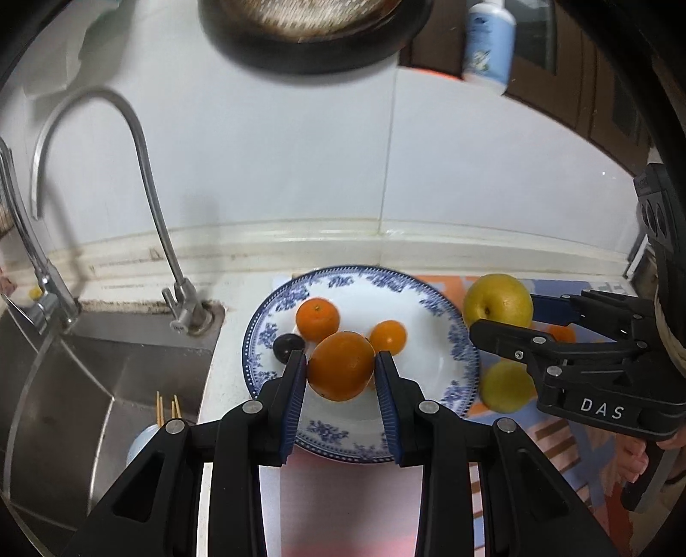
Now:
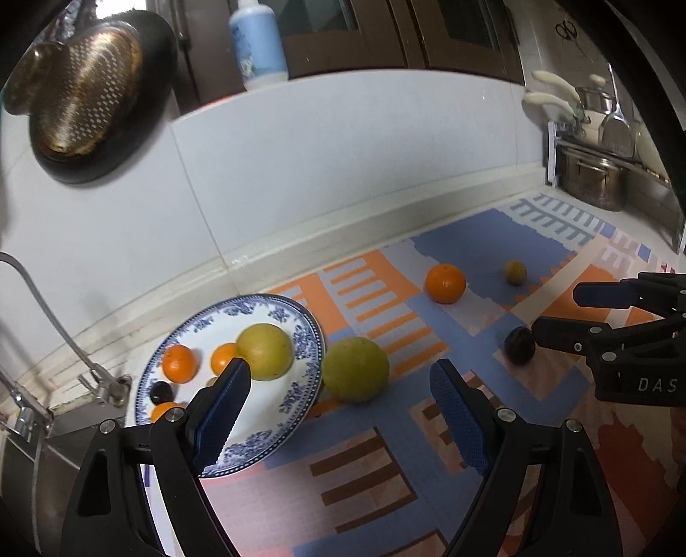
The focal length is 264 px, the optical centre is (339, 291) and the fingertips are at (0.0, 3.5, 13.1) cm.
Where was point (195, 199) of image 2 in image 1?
[386, 154]
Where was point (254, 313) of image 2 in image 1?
[403, 293]
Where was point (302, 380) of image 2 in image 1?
[462, 381]
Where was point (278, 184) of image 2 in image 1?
[462, 183]
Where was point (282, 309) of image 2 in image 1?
[435, 302]
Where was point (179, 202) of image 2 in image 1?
[368, 149]
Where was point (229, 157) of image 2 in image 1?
[435, 135]
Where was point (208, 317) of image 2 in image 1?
[347, 276]
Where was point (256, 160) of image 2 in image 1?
[455, 151]
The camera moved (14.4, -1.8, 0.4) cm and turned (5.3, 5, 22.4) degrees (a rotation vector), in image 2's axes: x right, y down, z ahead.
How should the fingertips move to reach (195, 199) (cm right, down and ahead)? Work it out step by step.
In image 1: (386, 154)
Lens distortion: too large to triangulate
Depth ≈ 26.6 cm
Right of the camera ≈ -17.2 cm
Down from the camera ≈ -10.9 cm
Offset = (right, down, depth) − fingertips = (-17.2, -10.9, 26.6) − (0.0, 3.5, 13.1) = (-17.2, -14.4, 13.5) cm
Between the fingers? no
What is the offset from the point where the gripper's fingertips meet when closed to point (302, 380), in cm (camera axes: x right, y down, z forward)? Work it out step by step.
In image 1: (462, 381)
Lens distortion: too large to triangulate
Depth ≈ 20.1 cm
Right of the camera ≈ -3.0 cm
Down from the camera ≈ 7.2 cm
Offset = (right, down, depth) − fingertips = (-3.0, 7.2, 20.1) − (0.0, 3.5, 13.1) = (-3.0, 3.7, 7.0) cm
Between the fingers? no
